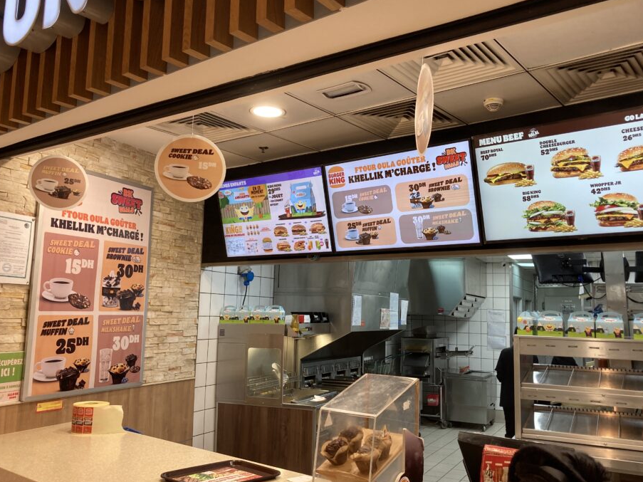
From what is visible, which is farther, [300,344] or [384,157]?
[300,344]

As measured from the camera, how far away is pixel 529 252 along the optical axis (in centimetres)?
344

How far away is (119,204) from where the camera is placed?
4400 mm

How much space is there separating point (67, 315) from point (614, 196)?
12.7ft

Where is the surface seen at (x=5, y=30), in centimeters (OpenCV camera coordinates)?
(-164, -109, 270)

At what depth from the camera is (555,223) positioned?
10.8 feet

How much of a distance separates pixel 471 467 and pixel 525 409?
220 centimetres

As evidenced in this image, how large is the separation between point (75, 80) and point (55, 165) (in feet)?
3.46

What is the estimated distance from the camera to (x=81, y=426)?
357 cm

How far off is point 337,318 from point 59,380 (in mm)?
2927

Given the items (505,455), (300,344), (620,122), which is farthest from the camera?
(300,344)

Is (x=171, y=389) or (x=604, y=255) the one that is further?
(x=171, y=389)

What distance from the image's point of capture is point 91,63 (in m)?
2.51

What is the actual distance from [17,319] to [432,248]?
119 inches

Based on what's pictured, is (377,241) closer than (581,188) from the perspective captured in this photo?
No

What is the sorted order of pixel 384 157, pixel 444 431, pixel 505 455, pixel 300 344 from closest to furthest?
pixel 505 455 → pixel 384 157 → pixel 300 344 → pixel 444 431

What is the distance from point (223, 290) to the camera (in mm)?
5532

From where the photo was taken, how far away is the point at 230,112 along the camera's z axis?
12.0 ft

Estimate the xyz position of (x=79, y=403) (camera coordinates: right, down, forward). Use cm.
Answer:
(-171, 114, 370)

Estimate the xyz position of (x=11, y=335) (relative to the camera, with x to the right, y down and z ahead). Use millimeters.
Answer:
(-2162, 661, 3666)

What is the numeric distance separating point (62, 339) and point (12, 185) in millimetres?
1175

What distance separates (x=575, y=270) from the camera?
4.25m

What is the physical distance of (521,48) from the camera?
2649 mm
